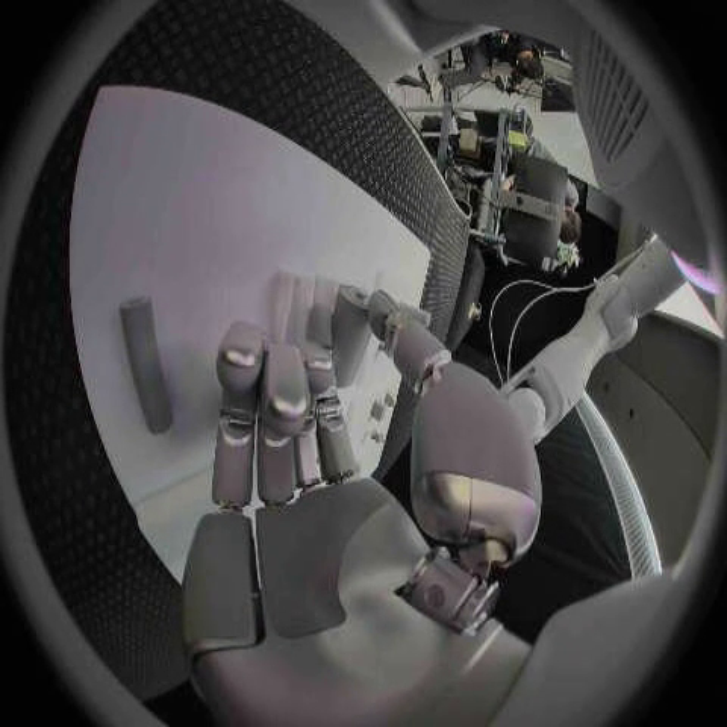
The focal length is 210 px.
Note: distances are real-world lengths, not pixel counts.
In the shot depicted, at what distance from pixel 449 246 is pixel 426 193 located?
0.186m

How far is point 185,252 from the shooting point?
0.069 m

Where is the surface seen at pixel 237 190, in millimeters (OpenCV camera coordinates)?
(-62, -71, 78)

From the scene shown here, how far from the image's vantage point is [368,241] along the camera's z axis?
0.176m

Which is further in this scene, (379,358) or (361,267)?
(379,358)

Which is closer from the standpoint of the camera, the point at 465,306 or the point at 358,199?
the point at 358,199

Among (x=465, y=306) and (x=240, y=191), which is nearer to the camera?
(x=240, y=191)

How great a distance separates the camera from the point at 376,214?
17.2 centimetres

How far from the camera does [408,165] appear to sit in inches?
7.59

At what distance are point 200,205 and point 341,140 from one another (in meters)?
0.107

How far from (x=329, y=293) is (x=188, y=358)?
0.106 metres

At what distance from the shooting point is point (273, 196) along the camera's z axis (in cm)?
9.5

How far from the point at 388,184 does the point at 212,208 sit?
169mm

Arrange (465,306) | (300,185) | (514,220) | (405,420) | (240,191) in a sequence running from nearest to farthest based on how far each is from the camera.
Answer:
(240,191), (300,185), (405,420), (514,220), (465,306)

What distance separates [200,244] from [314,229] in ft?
0.245

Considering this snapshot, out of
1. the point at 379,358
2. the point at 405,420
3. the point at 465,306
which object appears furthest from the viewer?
the point at 465,306

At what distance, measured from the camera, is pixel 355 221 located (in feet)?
0.505

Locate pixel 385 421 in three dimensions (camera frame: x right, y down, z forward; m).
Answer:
(0.052, 0.092, 0.385)

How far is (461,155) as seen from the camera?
2.911 feet

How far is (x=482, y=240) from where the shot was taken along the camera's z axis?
3.254ft

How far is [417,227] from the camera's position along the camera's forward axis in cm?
25.5

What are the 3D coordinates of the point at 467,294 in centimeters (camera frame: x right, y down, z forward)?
(77.1, -38.7, 129.4)

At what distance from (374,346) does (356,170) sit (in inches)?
5.90
